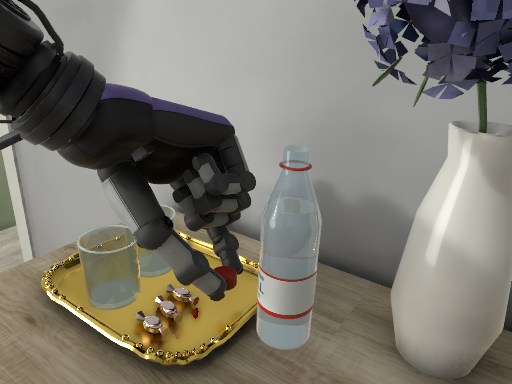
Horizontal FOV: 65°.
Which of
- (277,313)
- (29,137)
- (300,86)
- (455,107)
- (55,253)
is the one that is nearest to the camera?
(29,137)

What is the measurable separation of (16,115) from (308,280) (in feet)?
1.01

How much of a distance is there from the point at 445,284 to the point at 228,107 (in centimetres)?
42.3

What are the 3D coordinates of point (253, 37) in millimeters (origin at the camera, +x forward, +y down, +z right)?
(590, -228, -4)

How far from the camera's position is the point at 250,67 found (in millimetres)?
607

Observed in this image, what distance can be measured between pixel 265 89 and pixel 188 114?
0.739ft

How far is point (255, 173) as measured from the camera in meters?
0.66

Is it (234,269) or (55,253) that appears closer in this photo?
(234,269)

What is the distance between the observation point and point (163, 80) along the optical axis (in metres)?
0.72

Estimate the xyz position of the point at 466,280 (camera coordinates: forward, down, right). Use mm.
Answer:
(359, 79, 189)

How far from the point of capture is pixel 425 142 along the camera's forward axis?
1.622 feet

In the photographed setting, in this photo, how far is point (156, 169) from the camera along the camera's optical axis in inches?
18.57

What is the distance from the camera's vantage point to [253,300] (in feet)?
1.69

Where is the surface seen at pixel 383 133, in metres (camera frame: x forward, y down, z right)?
(0.521, -0.076, 0.166)

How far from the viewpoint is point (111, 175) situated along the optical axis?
421 millimetres

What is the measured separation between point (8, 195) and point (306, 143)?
7.362 ft

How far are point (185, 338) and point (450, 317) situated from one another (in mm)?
273

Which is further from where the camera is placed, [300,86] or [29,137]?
[300,86]

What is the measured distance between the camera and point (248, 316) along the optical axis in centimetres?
46.3

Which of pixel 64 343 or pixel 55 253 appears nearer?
pixel 64 343

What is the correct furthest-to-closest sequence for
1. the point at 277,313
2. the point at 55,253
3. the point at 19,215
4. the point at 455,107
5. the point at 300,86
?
the point at 19,215
the point at 55,253
the point at 300,86
the point at 455,107
the point at 277,313

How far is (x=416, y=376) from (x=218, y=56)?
51.4 centimetres

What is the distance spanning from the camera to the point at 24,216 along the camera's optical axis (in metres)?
1.19
